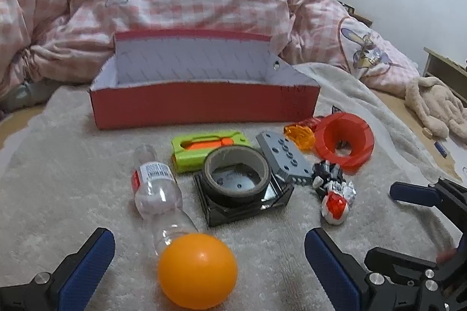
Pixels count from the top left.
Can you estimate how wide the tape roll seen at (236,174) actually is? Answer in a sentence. To fit around the tape roll seen at (236,174), the fingers should spread 4.7cm.
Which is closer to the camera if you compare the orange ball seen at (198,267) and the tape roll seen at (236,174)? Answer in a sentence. Of the orange ball seen at (198,267) and the tape roll seen at (236,174), the shallower in depth is the orange ball.
